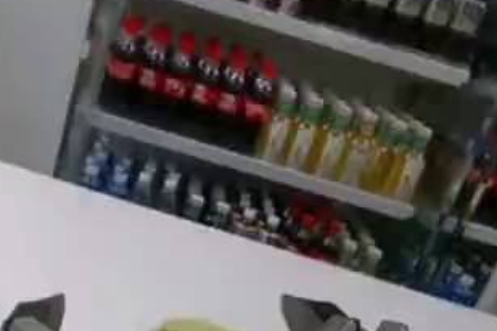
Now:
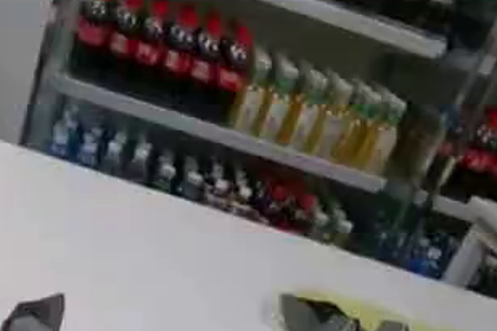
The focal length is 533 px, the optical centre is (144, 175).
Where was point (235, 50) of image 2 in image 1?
[261, 82]
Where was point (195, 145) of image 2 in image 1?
[223, 175]
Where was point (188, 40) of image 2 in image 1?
[215, 74]
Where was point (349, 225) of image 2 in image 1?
[379, 252]
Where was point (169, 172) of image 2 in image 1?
[198, 202]
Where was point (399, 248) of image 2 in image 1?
[431, 275]
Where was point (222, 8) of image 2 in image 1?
[247, 42]
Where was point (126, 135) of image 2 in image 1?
[155, 166]
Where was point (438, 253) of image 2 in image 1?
[471, 280]
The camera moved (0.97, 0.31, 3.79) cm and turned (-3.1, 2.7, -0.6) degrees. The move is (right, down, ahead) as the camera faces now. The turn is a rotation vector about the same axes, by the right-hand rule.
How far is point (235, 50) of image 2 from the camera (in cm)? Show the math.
Same point in image 1: (261, 82)
Lens distortion: small
With the camera's turn undone = (261, 82) rotated by (3.1, -2.7, 0.6) degrees = (237, 54)
Disparity in y = 54 - 50 = 4 px, too small to triangulate
Depth by eye ≈ 132.6 cm
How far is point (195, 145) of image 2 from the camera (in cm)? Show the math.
Same point in image 1: (223, 175)
Lens distortion: small
With the camera's turn undone = (223, 175) rotated by (3.1, -2.7, 0.6) degrees = (198, 147)
Disparity in x = 198 - 195 = 3 px, too small to triangulate
Depth by eye ≈ 160.9 cm
